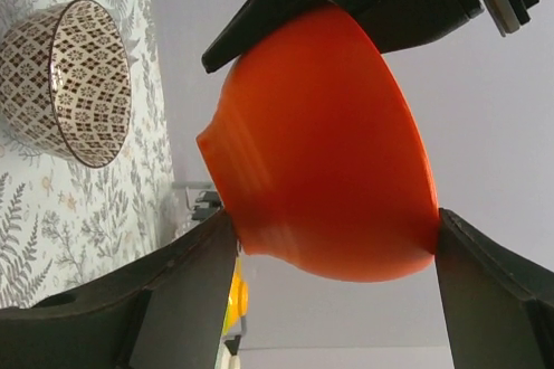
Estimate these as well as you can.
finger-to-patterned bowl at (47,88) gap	20 centimeters
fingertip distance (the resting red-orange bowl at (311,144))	3 centimeters
